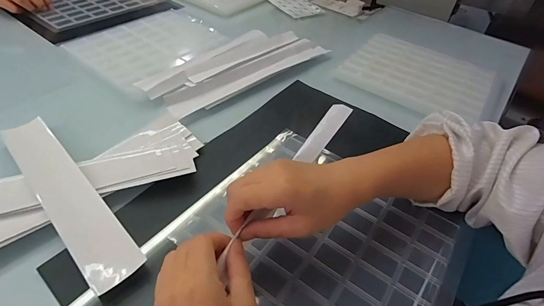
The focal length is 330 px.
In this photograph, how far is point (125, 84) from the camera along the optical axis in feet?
1.806

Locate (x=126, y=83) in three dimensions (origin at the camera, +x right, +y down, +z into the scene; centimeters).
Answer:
(-24.6, -11.7, 55.1)

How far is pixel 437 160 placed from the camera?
349 millimetres

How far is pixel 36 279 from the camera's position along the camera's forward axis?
33.0 centimetres

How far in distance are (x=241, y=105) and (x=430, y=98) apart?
335 millimetres

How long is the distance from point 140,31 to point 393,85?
523 mm

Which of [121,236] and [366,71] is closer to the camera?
[121,236]

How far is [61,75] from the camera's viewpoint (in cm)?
56.6

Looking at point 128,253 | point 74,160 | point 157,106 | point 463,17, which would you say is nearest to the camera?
point 128,253

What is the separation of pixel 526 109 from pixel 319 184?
1219 millimetres

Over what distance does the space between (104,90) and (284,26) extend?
48.8 centimetres

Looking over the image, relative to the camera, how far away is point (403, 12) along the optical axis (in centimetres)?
92.3

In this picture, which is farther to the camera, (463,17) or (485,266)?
(463,17)

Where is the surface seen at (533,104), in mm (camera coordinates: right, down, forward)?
(910, -168, 1136)

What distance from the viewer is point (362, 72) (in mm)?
622

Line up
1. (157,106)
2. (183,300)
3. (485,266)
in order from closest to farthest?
1. (183,300)
2. (157,106)
3. (485,266)

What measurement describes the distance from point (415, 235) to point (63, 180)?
423 mm

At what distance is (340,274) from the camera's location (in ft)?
1.131

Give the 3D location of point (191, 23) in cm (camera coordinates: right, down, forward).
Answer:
(-19.0, -30.5, 76.9)

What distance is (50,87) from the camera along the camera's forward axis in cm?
54.1

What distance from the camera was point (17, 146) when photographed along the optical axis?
420 millimetres

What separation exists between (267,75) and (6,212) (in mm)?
429

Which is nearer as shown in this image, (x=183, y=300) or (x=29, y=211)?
(x=183, y=300)
